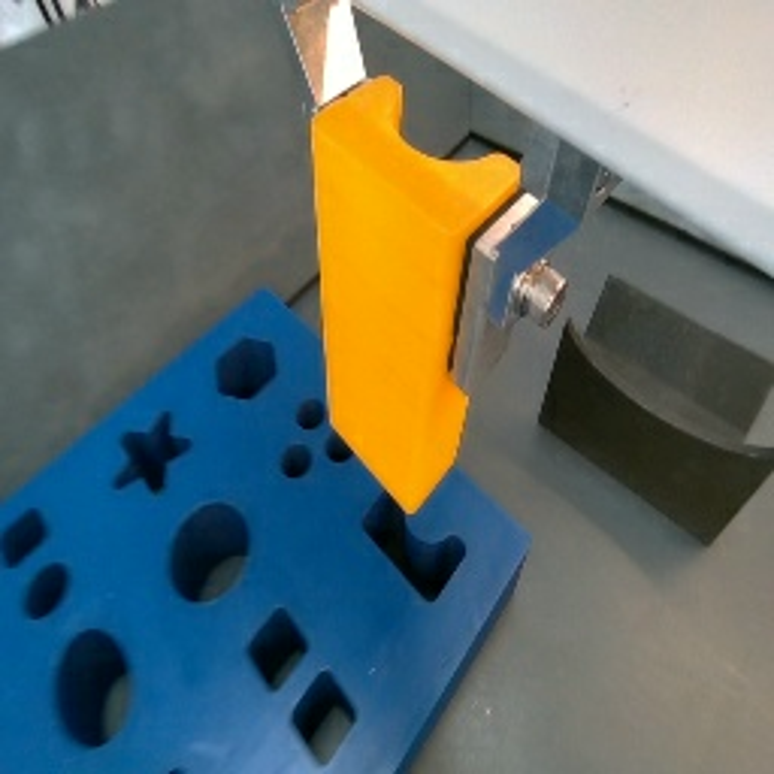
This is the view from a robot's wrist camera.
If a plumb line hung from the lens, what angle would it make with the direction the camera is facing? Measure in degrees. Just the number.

40

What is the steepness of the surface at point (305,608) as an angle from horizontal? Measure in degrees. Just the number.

1

